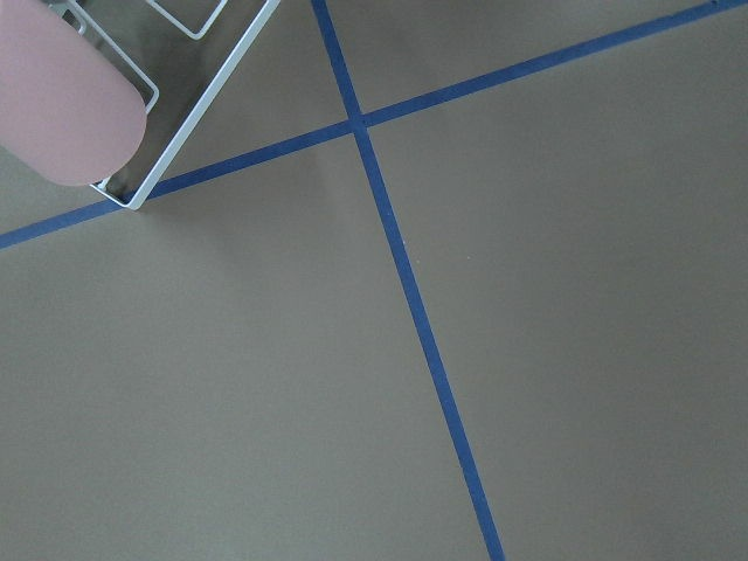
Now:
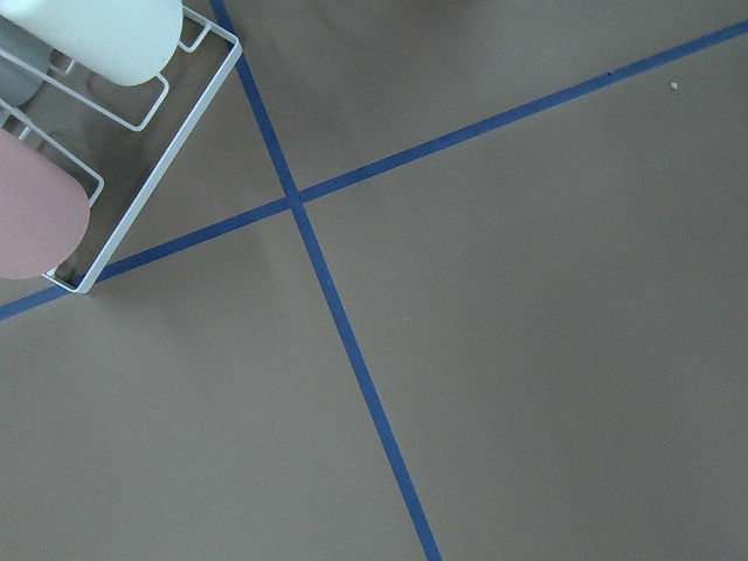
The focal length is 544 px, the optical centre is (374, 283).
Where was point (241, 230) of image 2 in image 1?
[299, 153]
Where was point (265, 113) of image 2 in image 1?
[332, 27]
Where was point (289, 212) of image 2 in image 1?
[351, 136]
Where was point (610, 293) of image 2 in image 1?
[692, 246]
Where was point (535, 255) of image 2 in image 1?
[614, 199]
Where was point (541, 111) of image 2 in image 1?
[635, 40]
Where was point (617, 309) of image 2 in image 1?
[698, 262]
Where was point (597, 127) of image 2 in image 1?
[696, 62]
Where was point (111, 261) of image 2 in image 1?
[164, 177]
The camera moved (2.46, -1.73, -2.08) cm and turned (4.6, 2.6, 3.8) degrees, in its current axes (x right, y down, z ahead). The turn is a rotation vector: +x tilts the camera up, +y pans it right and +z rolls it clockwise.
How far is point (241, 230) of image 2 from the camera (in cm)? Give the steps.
Match in image 1: (299, 153)
Lens distortion: small
Without the rotation = (299, 153) rotated by (-4.6, -2.6, -3.8) degrees = (268, 204)
Shift in x = 268 - 241 = 27 px
Pixels from centre = 268 - 374 = -106 px
Depth = (focal length · move right - pixels from centre · move ahead) / shift = (544 · 2.46 - (-106) · (-2.08)) / 27 = (1338.24 - 220.48) / 27 = 1117.76 / 27 = 41.4 cm
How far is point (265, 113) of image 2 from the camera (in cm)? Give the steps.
Match in image 1: (332, 27)
Lens distortion: small
Without the rotation = (332, 27) rotated by (-4.6, -2.6, -3.8) degrees = (294, 81)
Shift in y = 81 - 113 = -32 px
Pixels from centre = 81 - 283 = -202 px
Depth = (focal length · move down - pixels from centre · move ahead) / shift = (544 · (-1.73) - (-202) · (-2.08)) / (-32) = (-941.12 - 420.16) / (-32) = -1361.28 / (-32) = 42.5 cm
